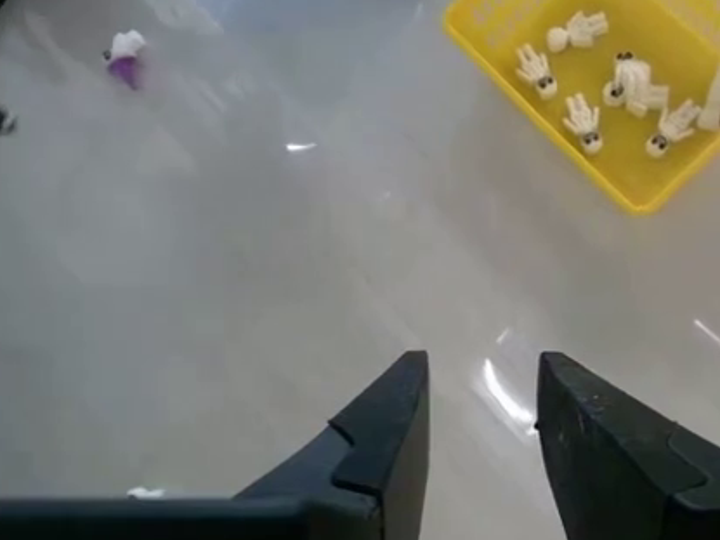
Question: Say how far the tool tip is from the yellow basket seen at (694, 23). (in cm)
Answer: 28.1 cm

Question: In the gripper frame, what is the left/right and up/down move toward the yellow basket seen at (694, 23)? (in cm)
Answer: 12.5 cm to the right / 8.3 cm up

